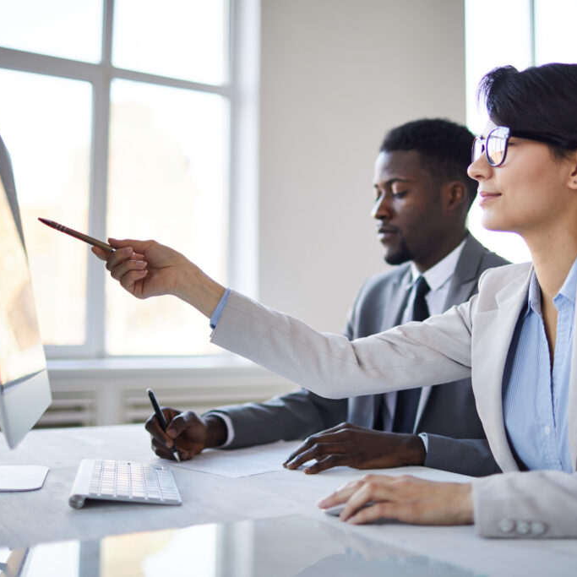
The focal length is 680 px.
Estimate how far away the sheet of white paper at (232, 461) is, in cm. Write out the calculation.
Opposite edges: (163, 462), (298, 446)
Real size ~ 27.5 cm
Size in pixels = sqrt((298 - 163)**2 + (462 - 446)**2) = 136 px
Distance from the camera = focal length * real size / size in pixels = 680 * 27.5 / 136 = 137.5 cm
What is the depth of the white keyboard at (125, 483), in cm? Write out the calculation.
Opposite edges: (69, 496), (180, 493)
Real size ~ 17.8 cm
Size in pixels = sqrt((180 - 69)**2 + (496 - 493)**2) = 111 px
Distance from the camera = focal length * real size / size in pixels = 680 * 17.8 / 111 = 109.0 cm
